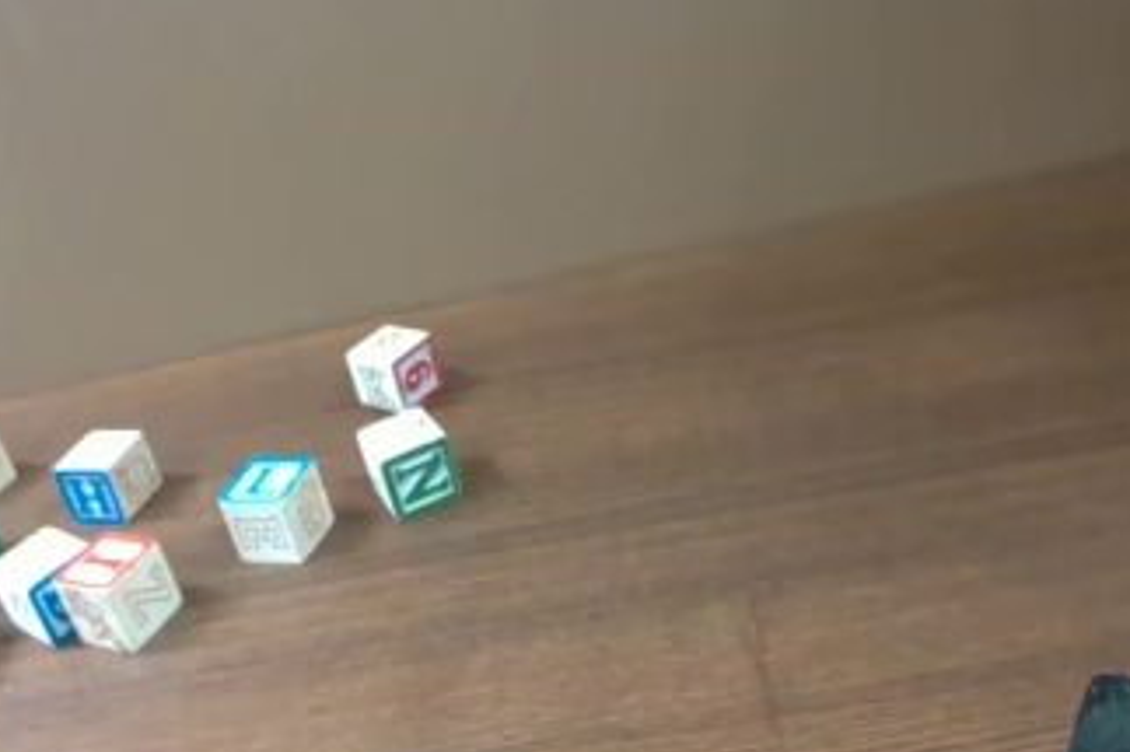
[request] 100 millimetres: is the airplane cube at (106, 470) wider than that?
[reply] No.
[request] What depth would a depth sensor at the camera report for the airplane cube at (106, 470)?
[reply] 488 millimetres.
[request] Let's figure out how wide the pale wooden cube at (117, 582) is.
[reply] 41 millimetres.
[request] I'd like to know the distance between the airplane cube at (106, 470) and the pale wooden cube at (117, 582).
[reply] 89 millimetres.
